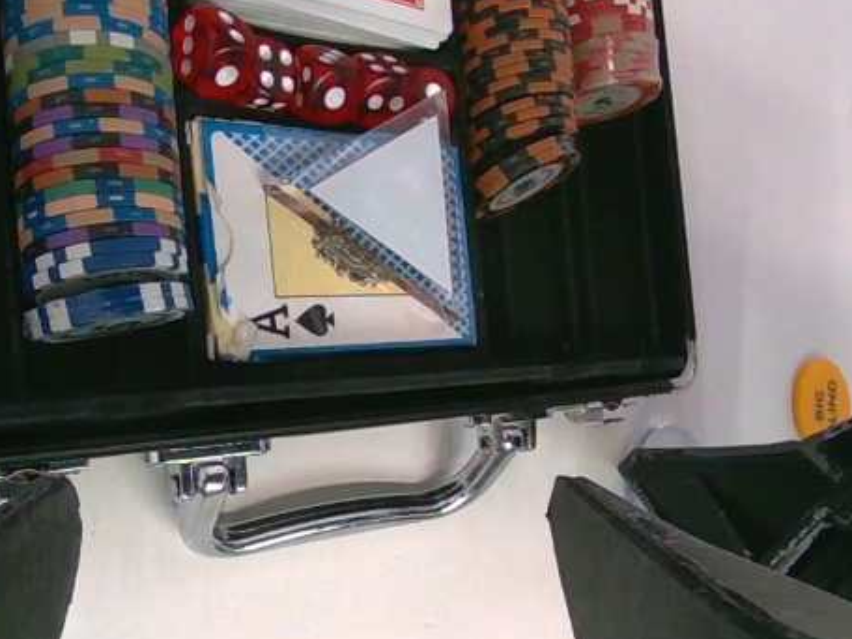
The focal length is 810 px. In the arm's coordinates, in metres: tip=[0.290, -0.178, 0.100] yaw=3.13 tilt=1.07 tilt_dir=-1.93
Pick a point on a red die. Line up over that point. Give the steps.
Red die: pixel (212, 38)
Going straight down, the gripper lands at: (186, 490)
Gap right in the picture: about 0.003 m
Gap up in the picture: about 0.117 m
Picture right, in the arm's axes = (cos(yaw), sin(yaw)) = (cos(3.13), sin(3.13)) = (-1.000, 0.012)
Picture up, in the arm's axes = (-sin(yaw), cos(yaw)) = (-0.012, -1.000)
Move = gap right * picture right + gap up * picture up = 0.003 * (-1.000, 0.012) + 0.117 * (-0.012, -1.000) = (-0.004, -0.117) m
Target = tip + move = (0.290, -0.178) + (-0.004, -0.117) = (0.286, -0.295) m
Distance to move = sqrt((-0.004)^2 + (-0.117)^2) = 0.117 m
Lined up to begin with (within 0.02 m)? 0.117 >= 0.02, so no
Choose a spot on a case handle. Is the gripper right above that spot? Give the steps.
Case handle: pixel (355, 509)
Going straight down, the gripper lands at: (186, 490)
Gap right in the picture: about 0.068 m
Gap up in the picture: about -0.007 m
Picture right, in the arm's axes = (cos(yaw), sin(yaw)) = (cos(3.13), sin(3.13)) = (-1.000, 0.012)
Picture up, in the arm's axes = (-sin(yaw), cos(yaw)) = (-0.012, -1.000)
Move = gap right * picture right + gap up * picture up = 0.068 * (-1.000, 0.012) + (-0.007) * (-0.012, -1.000) = (-0.068, 0.008) m
Target = tip + move = (0.290, -0.178) + (-0.068, 0.008) = (0.222, -0.170) m
Distance to move = sqrt((-0.068)^2 + 0.008^2) = 0.068 m
Lined up (within 0.02 m)? 0.068 >= 0.02, so no
